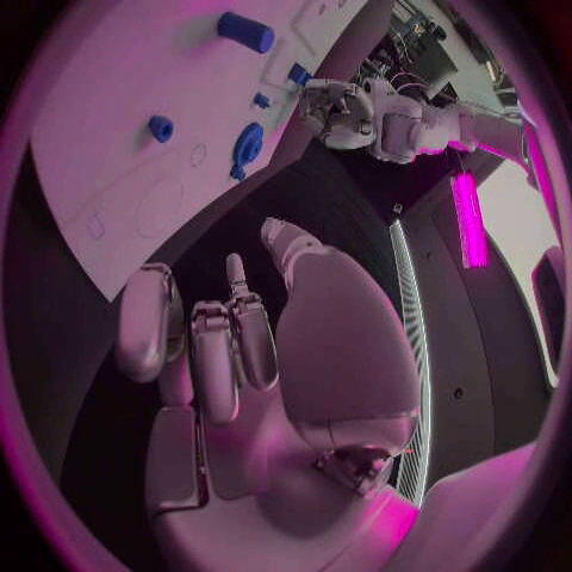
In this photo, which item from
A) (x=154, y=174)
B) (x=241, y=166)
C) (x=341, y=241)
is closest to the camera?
(x=154, y=174)

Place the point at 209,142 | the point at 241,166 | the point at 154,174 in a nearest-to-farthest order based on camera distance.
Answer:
the point at 154,174 < the point at 209,142 < the point at 241,166

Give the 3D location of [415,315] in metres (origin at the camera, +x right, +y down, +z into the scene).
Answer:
(1.385, 0.238, 1.328)

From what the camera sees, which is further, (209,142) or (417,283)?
(417,283)

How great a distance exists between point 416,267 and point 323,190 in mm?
1385

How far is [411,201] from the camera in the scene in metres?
1.964

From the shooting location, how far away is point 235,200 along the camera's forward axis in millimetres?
356

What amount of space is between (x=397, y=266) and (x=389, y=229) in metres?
0.672

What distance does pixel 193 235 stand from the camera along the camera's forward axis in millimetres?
270

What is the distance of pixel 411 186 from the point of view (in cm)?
186.6

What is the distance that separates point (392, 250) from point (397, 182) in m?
0.892

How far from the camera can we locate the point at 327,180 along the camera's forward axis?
62.15 inches

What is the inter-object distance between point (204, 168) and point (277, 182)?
107.3 centimetres

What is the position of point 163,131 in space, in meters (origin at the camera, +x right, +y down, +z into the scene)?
(-0.075, -0.079, 0.068)

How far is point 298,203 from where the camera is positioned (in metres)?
1.161

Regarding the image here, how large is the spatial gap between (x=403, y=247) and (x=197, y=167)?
2.574 metres

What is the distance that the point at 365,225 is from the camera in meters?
1.724

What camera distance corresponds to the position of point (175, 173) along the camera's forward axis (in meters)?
0.128

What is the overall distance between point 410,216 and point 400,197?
0.942 ft

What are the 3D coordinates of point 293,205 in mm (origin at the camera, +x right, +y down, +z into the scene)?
(87, -476, 1124)

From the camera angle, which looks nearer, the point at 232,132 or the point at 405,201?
the point at 232,132

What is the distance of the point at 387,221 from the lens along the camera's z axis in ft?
7.234

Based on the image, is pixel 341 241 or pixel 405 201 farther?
pixel 405 201
